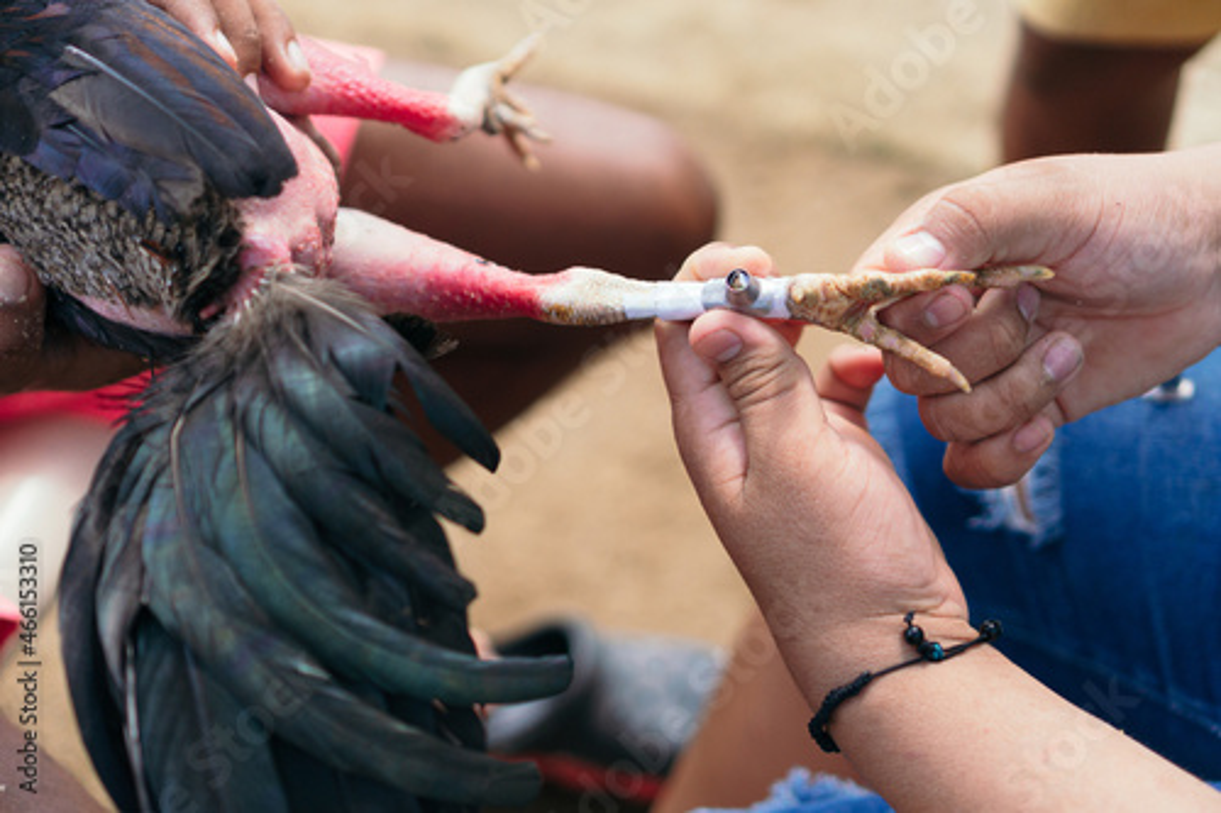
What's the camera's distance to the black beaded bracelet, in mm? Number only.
498
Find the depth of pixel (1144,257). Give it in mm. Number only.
558
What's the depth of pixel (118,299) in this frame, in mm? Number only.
529
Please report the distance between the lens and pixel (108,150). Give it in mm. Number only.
504
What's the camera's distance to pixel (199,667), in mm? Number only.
483
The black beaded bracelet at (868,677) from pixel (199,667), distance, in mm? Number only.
190
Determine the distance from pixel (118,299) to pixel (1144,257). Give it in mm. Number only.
325
